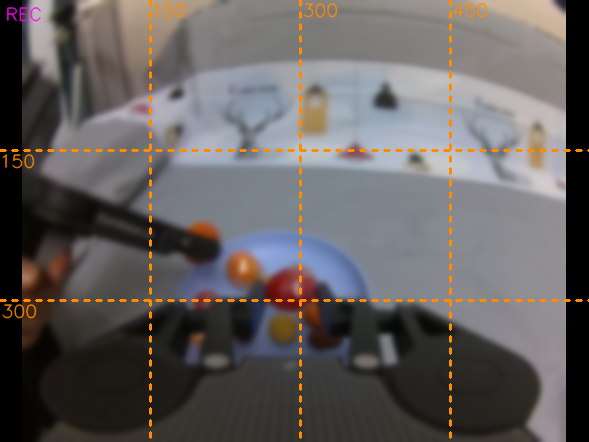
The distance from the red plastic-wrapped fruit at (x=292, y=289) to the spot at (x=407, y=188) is 37 centimetres.
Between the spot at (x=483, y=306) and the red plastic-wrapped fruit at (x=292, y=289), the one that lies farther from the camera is the spot at (x=483, y=306).
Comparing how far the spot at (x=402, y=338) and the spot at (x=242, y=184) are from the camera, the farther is the spot at (x=242, y=184).
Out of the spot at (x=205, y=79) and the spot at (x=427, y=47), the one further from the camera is the spot at (x=205, y=79).
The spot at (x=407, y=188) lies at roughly 42 centimetres from the camera.
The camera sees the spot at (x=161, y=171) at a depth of 54 centimetres.
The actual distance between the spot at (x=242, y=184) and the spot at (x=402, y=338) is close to 44 centimetres.
